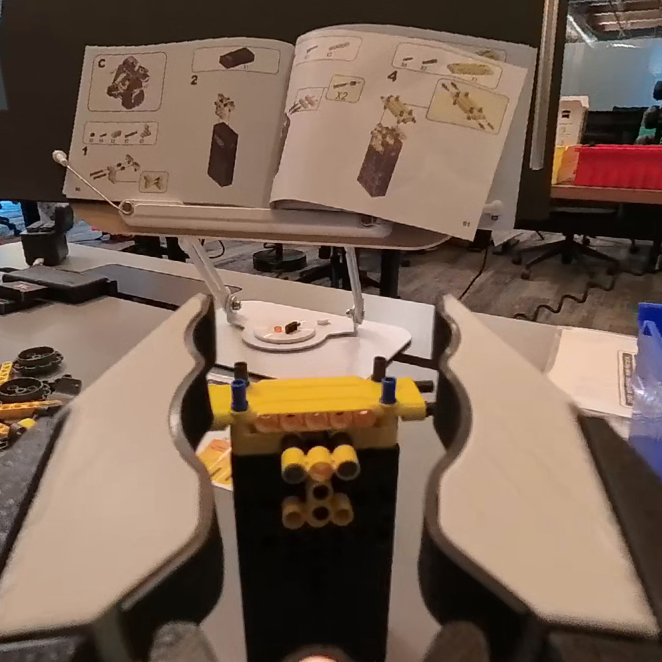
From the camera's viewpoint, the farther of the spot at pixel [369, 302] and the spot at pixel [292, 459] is the spot at pixel [369, 302].
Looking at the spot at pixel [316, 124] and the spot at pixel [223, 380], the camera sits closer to the spot at pixel [316, 124].
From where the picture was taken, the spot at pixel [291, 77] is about 15.9 in away.
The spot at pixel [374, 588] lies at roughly 7.7 in from the camera.
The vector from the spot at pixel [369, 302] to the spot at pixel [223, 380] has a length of 10.0 in.
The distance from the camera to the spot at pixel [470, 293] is 123.6 in.
